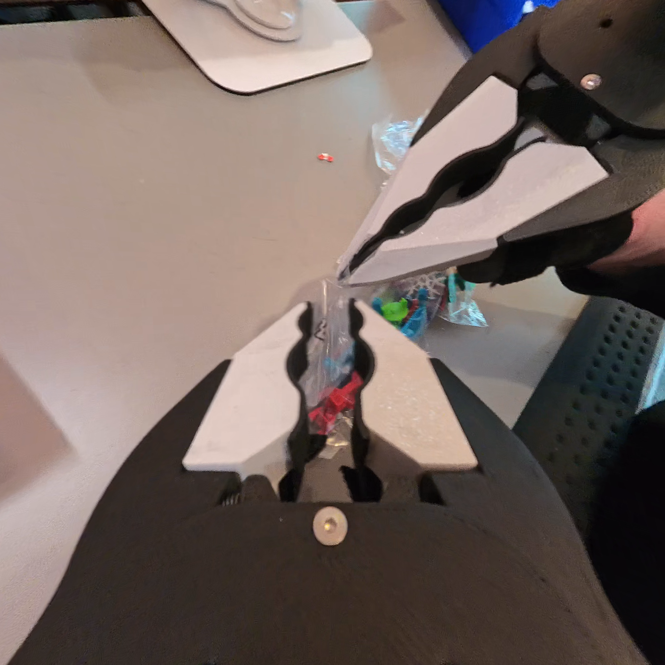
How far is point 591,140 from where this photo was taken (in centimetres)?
10.1

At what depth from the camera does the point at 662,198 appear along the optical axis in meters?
0.12

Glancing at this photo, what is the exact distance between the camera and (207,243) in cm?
20.9

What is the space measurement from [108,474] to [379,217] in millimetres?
195

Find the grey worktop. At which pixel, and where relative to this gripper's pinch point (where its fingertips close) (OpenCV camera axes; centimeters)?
(126, 216), offset (-14.4, -6.6, 4.3)

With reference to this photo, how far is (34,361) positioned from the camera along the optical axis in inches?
6.14

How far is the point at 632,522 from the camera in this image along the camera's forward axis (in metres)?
0.22

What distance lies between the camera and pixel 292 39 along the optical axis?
296mm

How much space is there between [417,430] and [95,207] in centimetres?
24.4

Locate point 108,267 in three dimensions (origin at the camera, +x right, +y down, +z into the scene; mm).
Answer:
(-146, -42, 182)

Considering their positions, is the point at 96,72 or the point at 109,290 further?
the point at 96,72

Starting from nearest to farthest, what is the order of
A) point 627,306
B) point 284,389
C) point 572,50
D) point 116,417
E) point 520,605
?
point 520,605
point 284,389
point 572,50
point 116,417
point 627,306

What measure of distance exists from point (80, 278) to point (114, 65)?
0.19 metres

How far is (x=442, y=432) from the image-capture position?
0.07m

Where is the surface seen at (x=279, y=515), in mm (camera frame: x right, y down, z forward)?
(-10, 33, 51)

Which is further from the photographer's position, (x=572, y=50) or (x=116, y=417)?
(x=116, y=417)

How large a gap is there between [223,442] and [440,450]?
5.2cm

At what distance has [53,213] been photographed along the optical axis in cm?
18.0
